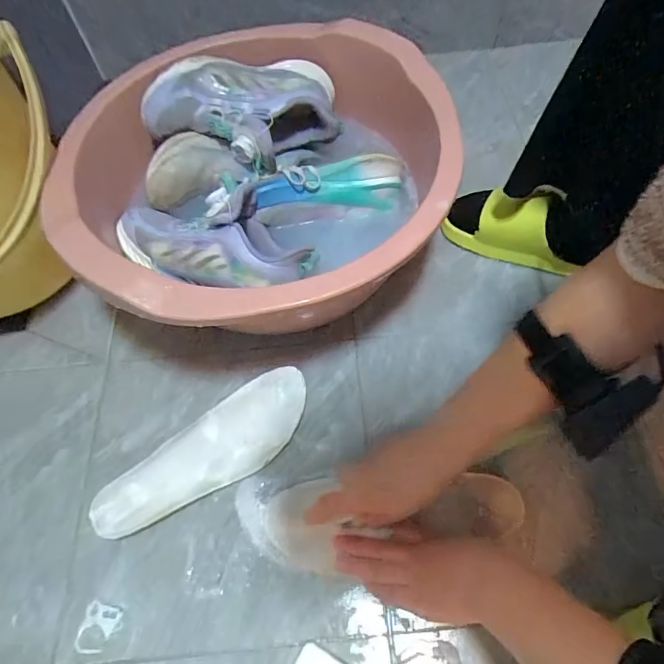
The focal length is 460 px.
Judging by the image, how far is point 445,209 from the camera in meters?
0.441

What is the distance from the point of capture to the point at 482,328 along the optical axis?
55.8 cm

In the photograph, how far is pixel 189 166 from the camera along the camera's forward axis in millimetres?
534

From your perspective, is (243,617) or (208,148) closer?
(243,617)

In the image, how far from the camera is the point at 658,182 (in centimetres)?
27.4

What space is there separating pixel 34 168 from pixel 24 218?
0.170 feet

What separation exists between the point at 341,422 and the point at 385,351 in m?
0.103

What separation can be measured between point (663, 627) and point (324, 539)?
0.908ft

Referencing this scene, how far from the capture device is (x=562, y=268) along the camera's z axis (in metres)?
0.577

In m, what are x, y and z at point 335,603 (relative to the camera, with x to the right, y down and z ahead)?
(0.004, 0.251, 0.431)

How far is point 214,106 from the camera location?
0.539 metres

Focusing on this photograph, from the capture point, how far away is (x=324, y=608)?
0.430m

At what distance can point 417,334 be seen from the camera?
56.1cm

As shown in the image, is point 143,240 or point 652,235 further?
point 143,240

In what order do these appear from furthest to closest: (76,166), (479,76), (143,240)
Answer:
(479,76)
(76,166)
(143,240)

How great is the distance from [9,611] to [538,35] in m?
1.188

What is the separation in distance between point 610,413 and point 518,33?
0.858 meters

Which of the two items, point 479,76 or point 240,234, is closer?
point 240,234

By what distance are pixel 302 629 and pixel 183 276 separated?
0.368 meters

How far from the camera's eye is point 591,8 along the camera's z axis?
0.889m

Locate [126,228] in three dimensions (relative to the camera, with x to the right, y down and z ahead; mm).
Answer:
(-231, -117, 518)

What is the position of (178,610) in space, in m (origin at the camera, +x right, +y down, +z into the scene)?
(-0.142, 0.258, 0.435)

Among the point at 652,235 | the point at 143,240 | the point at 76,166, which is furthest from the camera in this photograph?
the point at 76,166
